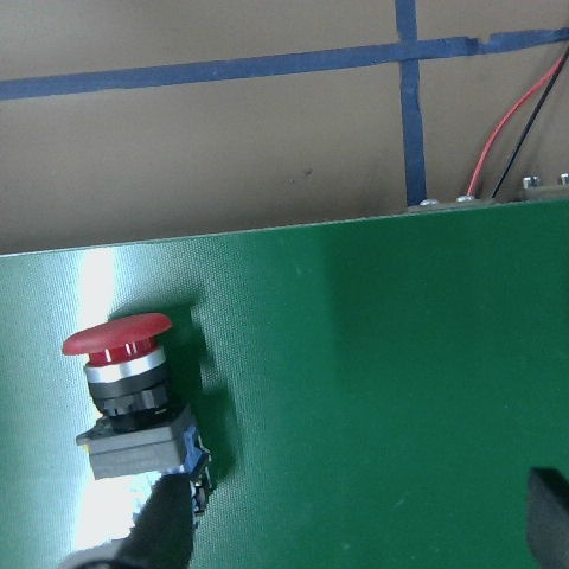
Question: My hand camera: how far up or down to the red button near (x=119, y=340) from my aim in centimeters? Digits only. Use signs: + is down.
Answer: -3.1

Question: How far to the left or right of where the gripper is pointing is the red button near (x=119, y=340) in centimeters? Digits only. Use signs: + is right.
Answer: -8.6

Question: find the forward offset of the red button near (x=119, y=340) from the fingertips along the gripper's axis
I need it in centimeters. Digits only.
Answer: 5.1

